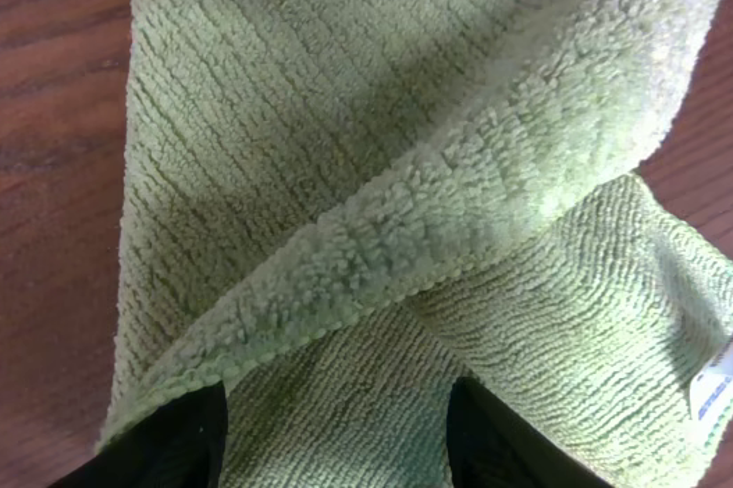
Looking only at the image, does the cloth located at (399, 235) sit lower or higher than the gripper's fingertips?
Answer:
Higher.
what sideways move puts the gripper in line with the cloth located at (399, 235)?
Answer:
Right by 15 mm.
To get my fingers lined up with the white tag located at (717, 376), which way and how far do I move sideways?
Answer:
Right by 86 mm.
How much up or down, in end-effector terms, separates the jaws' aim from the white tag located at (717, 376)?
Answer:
Up by 1 mm.
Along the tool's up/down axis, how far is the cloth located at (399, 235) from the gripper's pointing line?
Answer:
Up by 30 mm.
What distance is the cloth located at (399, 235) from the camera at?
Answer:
About 97 mm.
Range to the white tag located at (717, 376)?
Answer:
About 99 mm.
